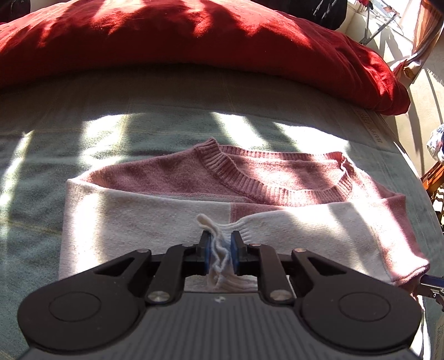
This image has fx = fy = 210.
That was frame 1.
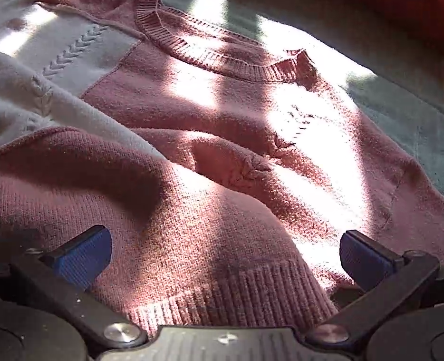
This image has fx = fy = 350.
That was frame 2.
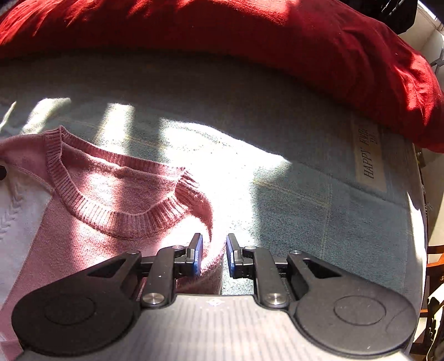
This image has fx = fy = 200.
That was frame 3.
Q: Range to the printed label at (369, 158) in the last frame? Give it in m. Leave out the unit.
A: 0.277
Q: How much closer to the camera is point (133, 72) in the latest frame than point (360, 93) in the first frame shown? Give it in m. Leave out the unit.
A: 0.142
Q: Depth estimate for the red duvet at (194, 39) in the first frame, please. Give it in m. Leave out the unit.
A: 0.293
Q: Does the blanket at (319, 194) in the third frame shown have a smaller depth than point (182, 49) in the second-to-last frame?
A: yep
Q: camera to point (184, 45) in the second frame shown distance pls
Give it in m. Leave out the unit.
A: 0.359
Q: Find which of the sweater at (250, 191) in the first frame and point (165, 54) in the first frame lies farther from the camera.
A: point (165, 54) in the first frame
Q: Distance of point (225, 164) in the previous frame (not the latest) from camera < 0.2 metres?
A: nope
